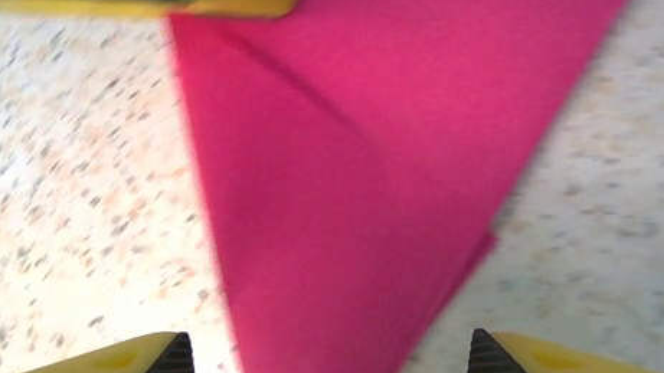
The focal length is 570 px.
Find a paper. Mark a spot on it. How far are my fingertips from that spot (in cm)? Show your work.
Where the fingertips would meet: pixel (331, 360), depth: about 9.3 cm
Paper: pixel (368, 124), depth: about 14.2 cm
Forward = object depth - fingertip depth = 14.2 - 9.3 = 4.9 cm
Right of the fingertips: about 1.0 cm
Down from the fingertips: about -4.1 cm
Total distance = sqrt(forward^2 + right^2 + down^2) = sqrt(4.9^2 + 1.0^2 + (-4.1)^2) = 6.5 cm
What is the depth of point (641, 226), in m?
0.13
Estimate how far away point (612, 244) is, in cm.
13.2
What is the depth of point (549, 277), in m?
0.13
